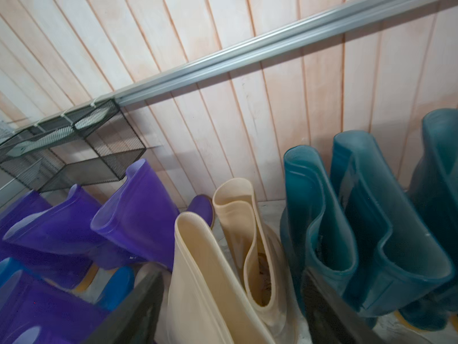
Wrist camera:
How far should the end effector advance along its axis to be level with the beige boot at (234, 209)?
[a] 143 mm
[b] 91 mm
[a]
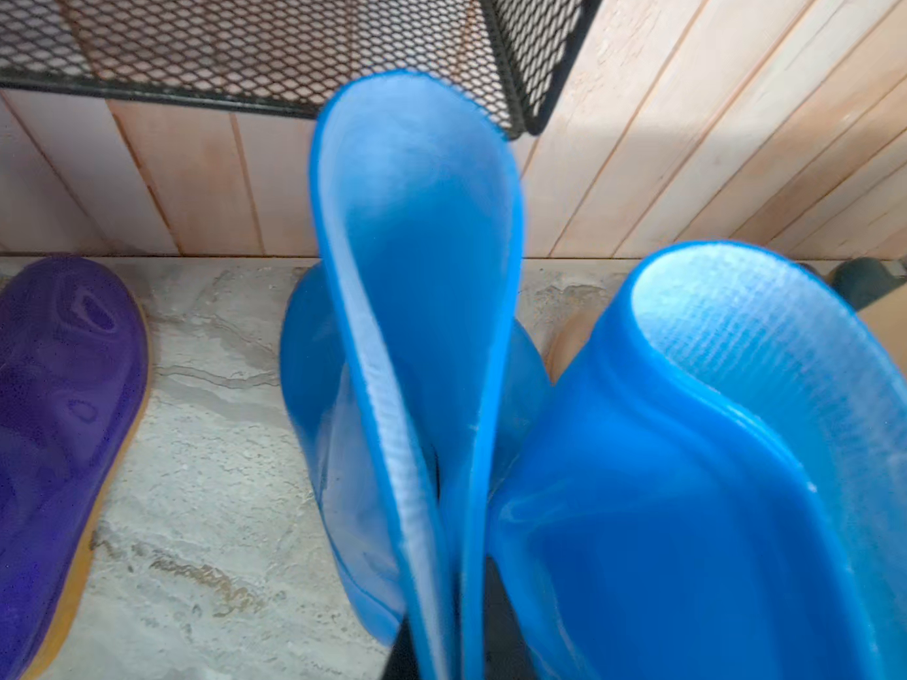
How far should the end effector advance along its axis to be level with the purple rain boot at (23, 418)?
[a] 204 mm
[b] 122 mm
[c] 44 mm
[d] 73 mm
[b]
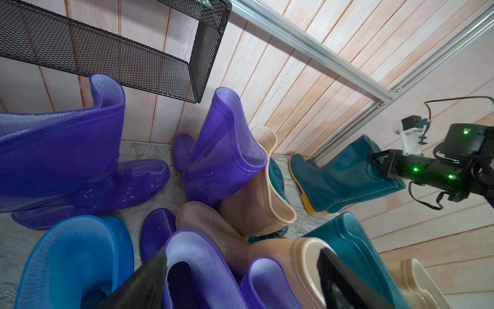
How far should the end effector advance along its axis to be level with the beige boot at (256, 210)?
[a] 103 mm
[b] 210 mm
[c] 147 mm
[c]
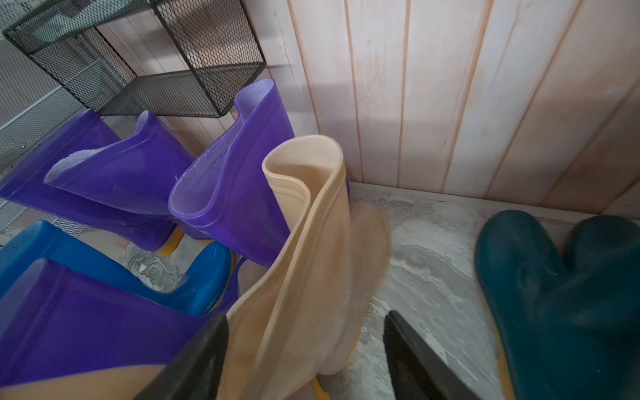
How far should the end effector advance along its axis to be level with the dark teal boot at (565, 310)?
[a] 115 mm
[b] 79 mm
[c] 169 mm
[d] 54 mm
[b]
